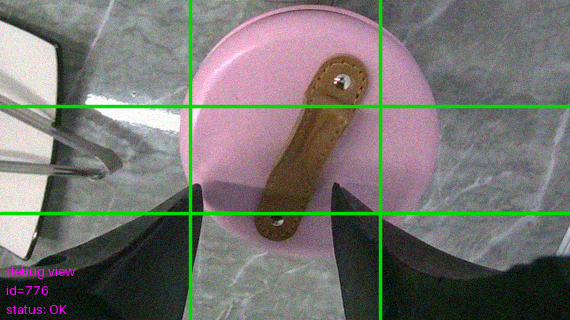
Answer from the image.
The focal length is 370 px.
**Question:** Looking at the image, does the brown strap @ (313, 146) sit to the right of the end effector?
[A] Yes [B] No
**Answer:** A

